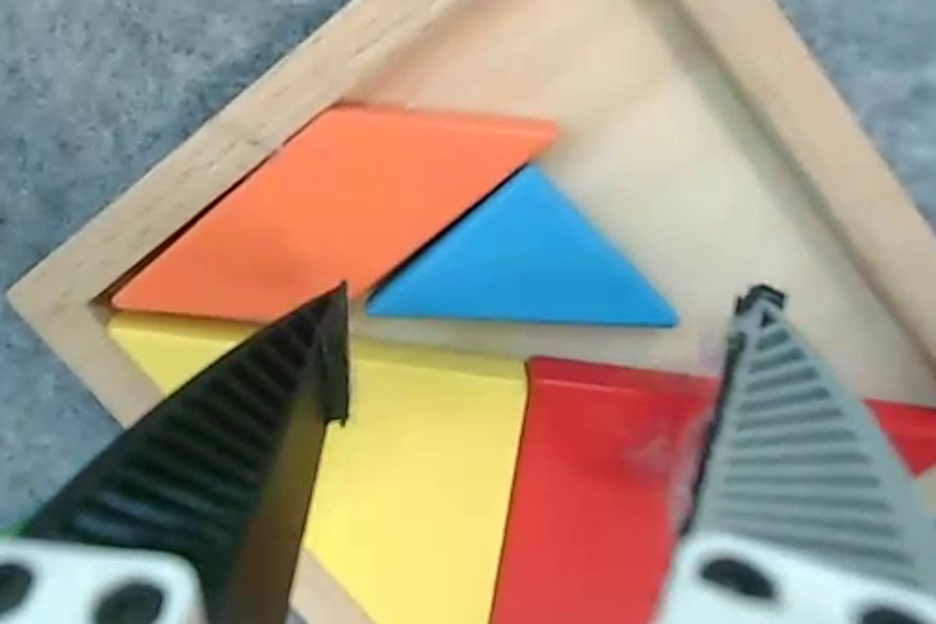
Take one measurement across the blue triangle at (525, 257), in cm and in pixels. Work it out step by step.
Real size ≈ 2.5 cm
Edges: (522, 322), (530, 165)
Size in the image = √((530 - 522)² + (322 - 165)²) = 157 px
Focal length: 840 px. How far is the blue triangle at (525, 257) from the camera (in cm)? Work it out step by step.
Distance = focal length × real size / size in the image = 840 × 2.5 / 157 = 13.4 cm
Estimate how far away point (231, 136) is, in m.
0.13
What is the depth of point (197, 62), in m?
0.13
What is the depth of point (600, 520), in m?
0.14
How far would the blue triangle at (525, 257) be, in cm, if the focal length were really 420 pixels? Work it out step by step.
Distance = focal length × real size / size in the image = 420 × 2.5 / 157 = 6.7 cm
